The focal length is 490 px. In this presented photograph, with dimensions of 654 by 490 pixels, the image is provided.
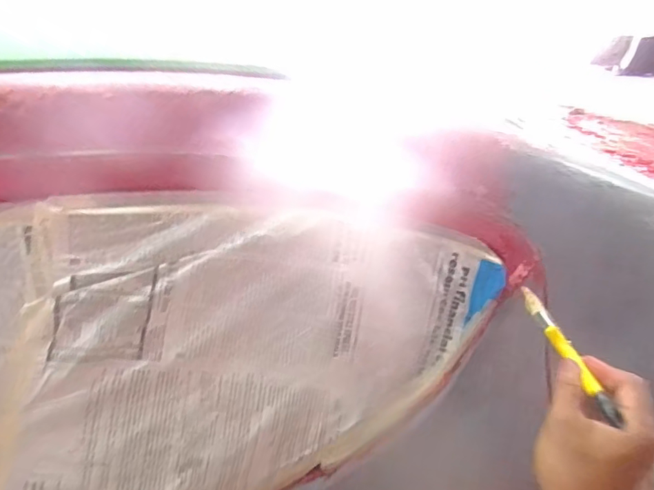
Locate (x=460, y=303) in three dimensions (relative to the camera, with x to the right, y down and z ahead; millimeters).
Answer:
(148, 65, 538)

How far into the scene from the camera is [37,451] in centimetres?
39.0

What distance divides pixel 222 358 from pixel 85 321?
115 mm

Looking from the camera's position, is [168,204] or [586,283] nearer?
[168,204]

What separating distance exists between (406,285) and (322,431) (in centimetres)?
16.7

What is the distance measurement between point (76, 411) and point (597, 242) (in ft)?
1.972

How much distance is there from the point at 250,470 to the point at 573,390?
0.964ft

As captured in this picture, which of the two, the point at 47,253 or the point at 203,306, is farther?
the point at 203,306

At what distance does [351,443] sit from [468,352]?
0.160m

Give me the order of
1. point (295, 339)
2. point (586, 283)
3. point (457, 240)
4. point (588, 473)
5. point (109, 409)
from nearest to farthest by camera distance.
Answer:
point (588, 473)
point (109, 409)
point (295, 339)
point (457, 240)
point (586, 283)

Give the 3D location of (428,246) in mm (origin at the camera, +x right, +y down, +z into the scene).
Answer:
(108, 2, 515)

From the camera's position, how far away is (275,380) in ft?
1.502

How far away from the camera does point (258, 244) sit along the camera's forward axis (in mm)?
445

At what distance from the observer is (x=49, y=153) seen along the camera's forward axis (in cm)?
39.5

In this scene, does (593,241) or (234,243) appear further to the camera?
(593,241)

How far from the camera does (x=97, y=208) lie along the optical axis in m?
0.401

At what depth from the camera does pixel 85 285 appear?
396mm

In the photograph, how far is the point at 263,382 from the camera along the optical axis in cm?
45.4

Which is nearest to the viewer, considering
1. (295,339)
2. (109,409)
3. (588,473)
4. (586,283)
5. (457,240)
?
(588,473)

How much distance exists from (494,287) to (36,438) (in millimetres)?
452

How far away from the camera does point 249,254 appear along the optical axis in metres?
0.442

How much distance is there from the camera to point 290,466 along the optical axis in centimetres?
47.0

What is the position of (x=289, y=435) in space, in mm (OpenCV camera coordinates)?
(-35, 180, 465)
